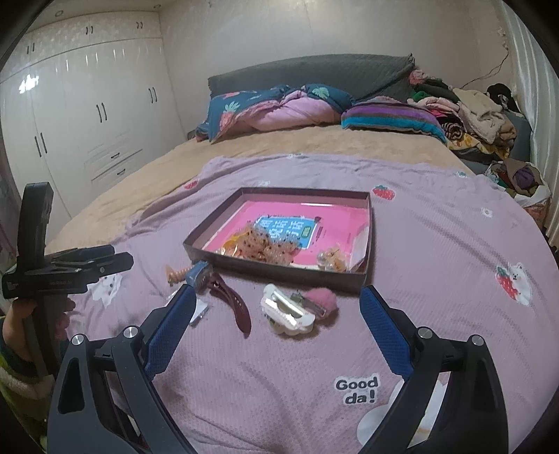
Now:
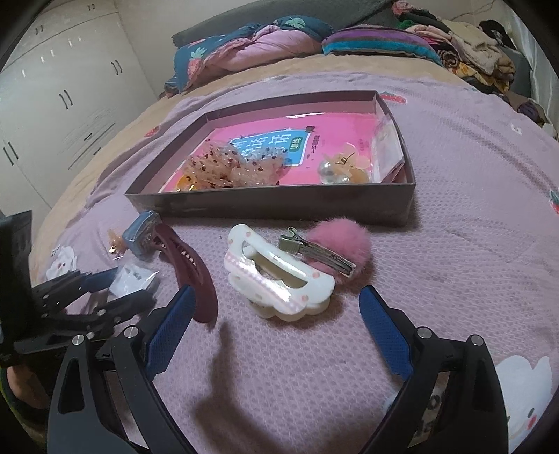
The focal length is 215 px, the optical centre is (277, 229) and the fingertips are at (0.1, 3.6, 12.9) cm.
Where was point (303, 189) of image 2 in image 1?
[306, 270]
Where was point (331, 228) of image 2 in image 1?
[317, 292]
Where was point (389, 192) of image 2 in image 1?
[351, 277]
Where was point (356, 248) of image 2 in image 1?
[328, 303]
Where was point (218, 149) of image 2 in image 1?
[255, 230]
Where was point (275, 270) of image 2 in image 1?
[287, 309]
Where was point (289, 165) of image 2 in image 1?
[300, 248]
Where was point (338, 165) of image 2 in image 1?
[328, 256]
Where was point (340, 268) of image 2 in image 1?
[318, 312]
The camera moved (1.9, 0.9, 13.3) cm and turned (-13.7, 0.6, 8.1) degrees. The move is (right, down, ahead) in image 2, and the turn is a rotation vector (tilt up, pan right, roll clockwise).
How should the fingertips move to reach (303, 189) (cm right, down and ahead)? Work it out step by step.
Same point in image 1: (306, 270)
Lens distortion: too large to triangulate
Estimated depth ≈ 14.0 cm
Right of the camera = (x - centre x) · depth / focal length = (303 - 277) · 14.0 / 215 = 1.7 cm
Down from the camera = (y - centre y) · depth / focal length = (189 - 229) · 14.0 / 215 = -2.6 cm
Offset = (right, down, depth) - fingertips = (1.7, -2.6, 14.0) - (0.1, 3.6, 12.9) = (1.6, -6.2, 1.1) cm
Would closing now pinch that exact spot? no
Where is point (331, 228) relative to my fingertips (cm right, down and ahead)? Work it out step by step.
Same point in image 1: (317, 292)
Lens distortion: too large to triangulate
Estimated depth ≈ 12.2 cm
Right of the camera = (x - centre x) · depth / focal length = (331 - 277) · 12.2 / 215 = 3.1 cm
Down from the camera = (y - centre y) · depth / focal length = (228 - 229) · 12.2 / 215 = -0.1 cm
Offset = (right, down, depth) - fingertips = (3.1, -0.1, 12.2) - (0.1, 3.6, 12.9) = (3.0, -3.7, -0.7) cm
Would closing now pinch that exact spot? no
